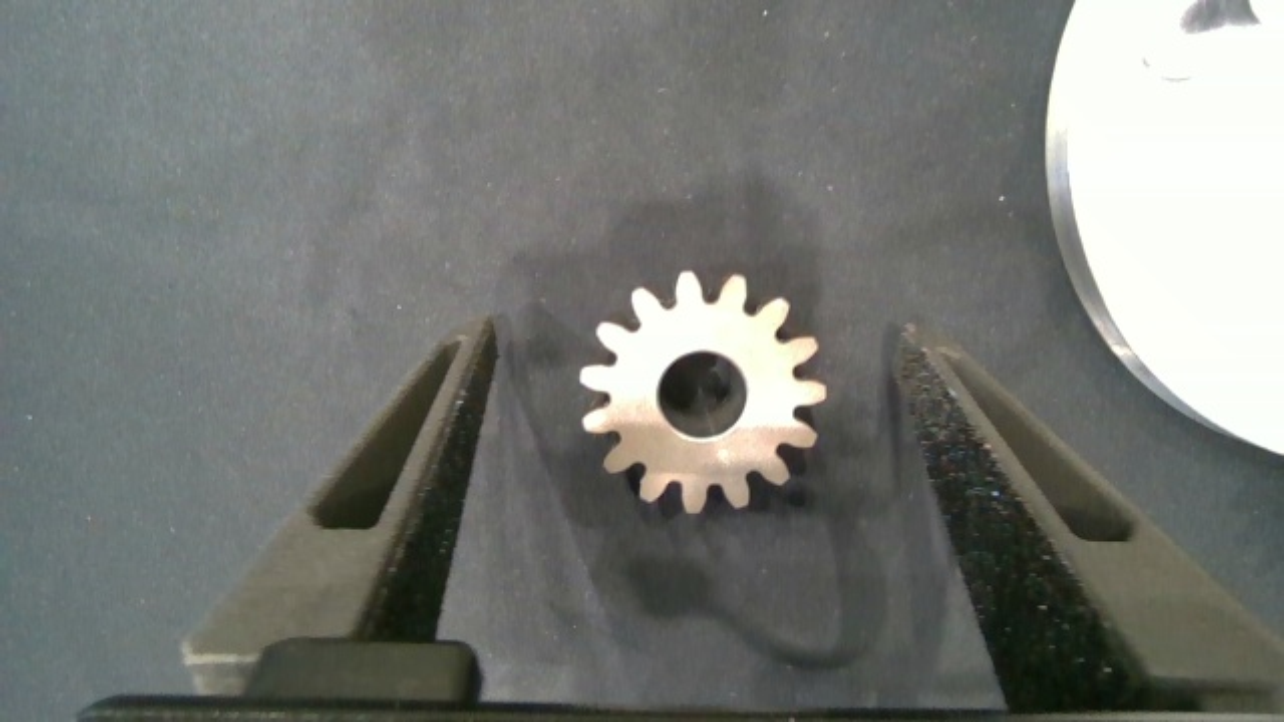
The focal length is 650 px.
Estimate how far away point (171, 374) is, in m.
0.137
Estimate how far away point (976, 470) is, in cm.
9.2
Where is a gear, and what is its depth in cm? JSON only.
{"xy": [703, 388], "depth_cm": 13.1}
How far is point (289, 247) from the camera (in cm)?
13.3
